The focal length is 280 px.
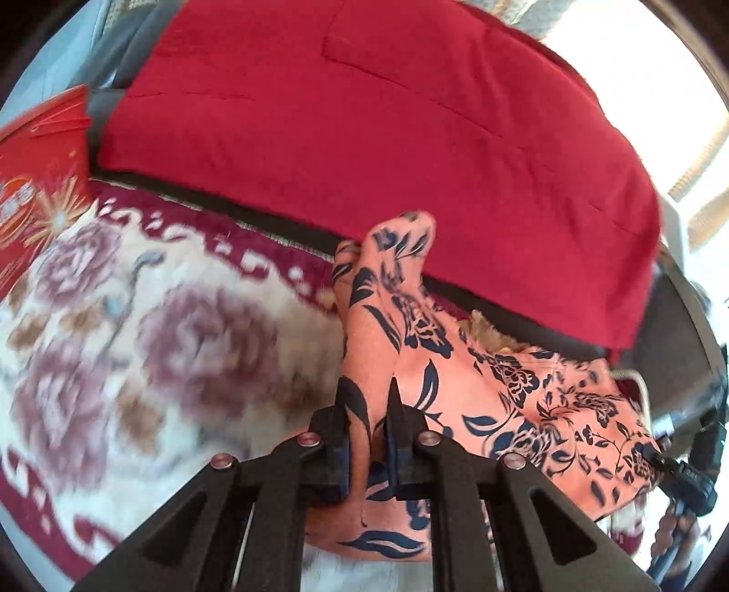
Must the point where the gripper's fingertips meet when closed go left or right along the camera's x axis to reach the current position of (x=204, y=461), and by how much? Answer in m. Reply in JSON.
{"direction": "left", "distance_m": 0.125}

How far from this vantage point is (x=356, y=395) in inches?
3.98

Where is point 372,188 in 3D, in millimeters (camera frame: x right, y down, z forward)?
(13, -176, 369)

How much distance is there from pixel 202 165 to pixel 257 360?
30.9cm

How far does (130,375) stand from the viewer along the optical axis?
0.167m

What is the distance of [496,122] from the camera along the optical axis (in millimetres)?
339

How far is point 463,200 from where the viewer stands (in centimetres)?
38.3

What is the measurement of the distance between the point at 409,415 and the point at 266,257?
269mm

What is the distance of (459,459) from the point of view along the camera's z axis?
68 millimetres

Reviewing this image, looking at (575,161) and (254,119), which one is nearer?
(254,119)

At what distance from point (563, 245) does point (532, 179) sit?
0.459 feet

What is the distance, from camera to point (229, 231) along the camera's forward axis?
0.998 ft

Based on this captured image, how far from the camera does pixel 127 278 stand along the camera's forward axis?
0.685 feet

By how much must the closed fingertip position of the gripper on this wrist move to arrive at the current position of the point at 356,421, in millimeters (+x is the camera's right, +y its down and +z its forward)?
(-2, 4, -37)

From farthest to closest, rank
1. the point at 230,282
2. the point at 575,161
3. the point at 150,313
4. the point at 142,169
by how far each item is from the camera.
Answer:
the point at 575,161 > the point at 142,169 > the point at 230,282 > the point at 150,313

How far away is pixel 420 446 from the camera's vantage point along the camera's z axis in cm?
7.5

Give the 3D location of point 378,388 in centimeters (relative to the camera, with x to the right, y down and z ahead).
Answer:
(0.6, 3.0, 10.7)

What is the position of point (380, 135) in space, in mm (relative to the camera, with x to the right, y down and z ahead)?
(24, -255, 343)

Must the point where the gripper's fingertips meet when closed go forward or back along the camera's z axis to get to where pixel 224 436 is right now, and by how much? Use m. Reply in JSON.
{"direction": "forward", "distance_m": 0.061}

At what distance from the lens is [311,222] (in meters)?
0.377

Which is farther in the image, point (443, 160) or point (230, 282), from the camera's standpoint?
point (443, 160)

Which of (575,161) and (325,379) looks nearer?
(325,379)

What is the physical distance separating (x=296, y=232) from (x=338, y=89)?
22.9 centimetres

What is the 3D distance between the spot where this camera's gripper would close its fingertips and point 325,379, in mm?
140

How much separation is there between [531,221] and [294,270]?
0.391 meters

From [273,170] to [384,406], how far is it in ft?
1.193

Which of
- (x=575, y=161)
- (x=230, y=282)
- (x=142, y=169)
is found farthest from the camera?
(x=575, y=161)
